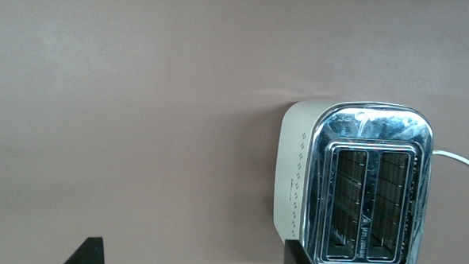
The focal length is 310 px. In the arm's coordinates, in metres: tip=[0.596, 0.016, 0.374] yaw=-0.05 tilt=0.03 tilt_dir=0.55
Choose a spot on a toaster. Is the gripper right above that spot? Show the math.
Toaster: at (355, 160)
Spot straight below the gripper: (204, 146)
Error right in the image ~ 0.190 m
Error up in the image ~ 0.004 m
Image right, in the arm's axes = (cos(yaw), sin(yaw)) = (cos(-0.05), sin(-0.05)) = (0.999, -0.050)
Image up, in the arm's axes = (-sin(yaw), cos(yaw)) = (0.050, 0.999)
Move = error right * image right + error up * image up = 0.190 * (0.999, -0.050) + 0.004 * (0.050, 0.999) = (0.190, -0.006) m
Goal = tip + move = (0.596, 0.016) + (0.190, -0.006) = (0.786, 0.010) m
Distance to move = sqrt(0.190**2 + (-0.006)**2) = 0.190 m
Lined up (within 0.02 m)? 0.190 >= 0.02, so no
